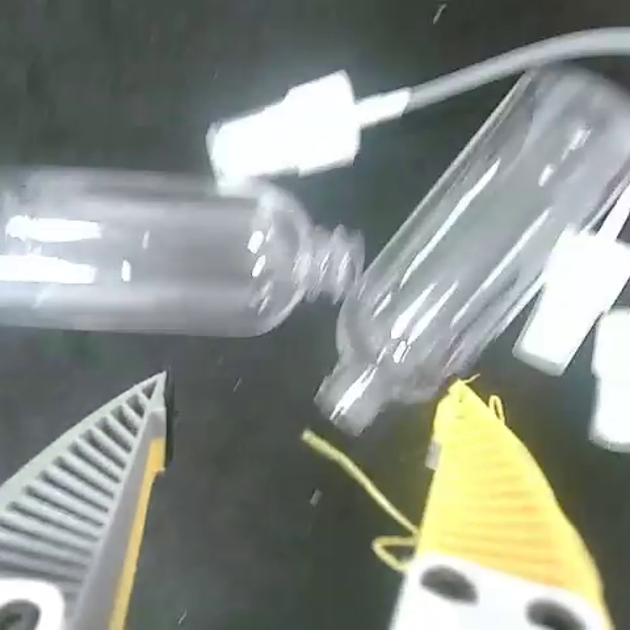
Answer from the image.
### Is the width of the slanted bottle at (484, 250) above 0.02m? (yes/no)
yes

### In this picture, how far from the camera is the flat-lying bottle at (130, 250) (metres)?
I'd say 0.171m.

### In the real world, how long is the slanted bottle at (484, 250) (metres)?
close to 0.141m

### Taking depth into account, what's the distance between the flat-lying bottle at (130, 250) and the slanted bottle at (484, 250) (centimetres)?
The distance is about 11.0cm.

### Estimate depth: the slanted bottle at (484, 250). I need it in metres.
Depth: 0.188m.

